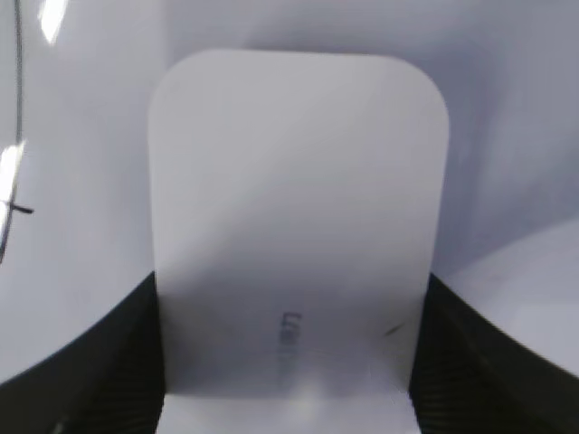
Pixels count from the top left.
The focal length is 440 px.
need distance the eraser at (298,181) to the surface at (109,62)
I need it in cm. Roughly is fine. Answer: 7 cm.
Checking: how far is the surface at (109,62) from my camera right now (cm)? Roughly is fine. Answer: 12 cm.
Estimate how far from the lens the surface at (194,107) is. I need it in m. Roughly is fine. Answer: 0.09 m.
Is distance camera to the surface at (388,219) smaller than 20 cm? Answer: Yes.
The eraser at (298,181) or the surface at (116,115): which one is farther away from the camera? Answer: The surface at (116,115).
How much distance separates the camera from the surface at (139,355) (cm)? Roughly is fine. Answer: 9 cm.
